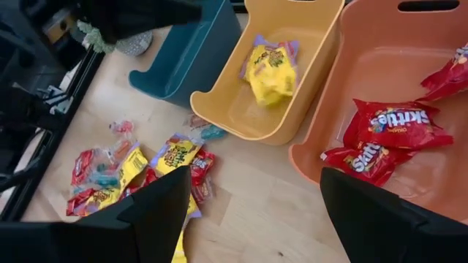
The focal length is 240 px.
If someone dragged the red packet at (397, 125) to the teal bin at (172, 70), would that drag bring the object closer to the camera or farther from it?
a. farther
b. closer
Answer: a. farther
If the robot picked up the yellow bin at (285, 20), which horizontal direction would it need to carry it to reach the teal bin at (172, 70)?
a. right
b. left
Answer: b. left
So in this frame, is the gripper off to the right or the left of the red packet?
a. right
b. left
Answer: b. left
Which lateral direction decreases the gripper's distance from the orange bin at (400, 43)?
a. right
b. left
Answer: a. right
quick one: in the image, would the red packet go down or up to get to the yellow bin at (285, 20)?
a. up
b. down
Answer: a. up
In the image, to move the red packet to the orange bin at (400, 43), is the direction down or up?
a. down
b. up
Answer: b. up
